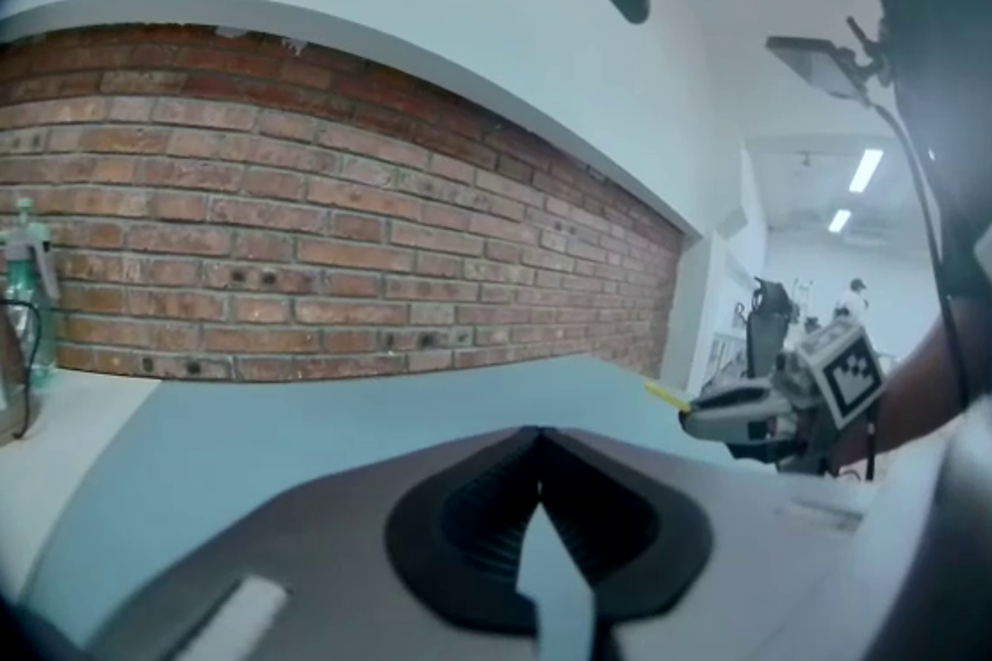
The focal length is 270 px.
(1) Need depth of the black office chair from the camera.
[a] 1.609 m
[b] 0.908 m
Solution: [b]
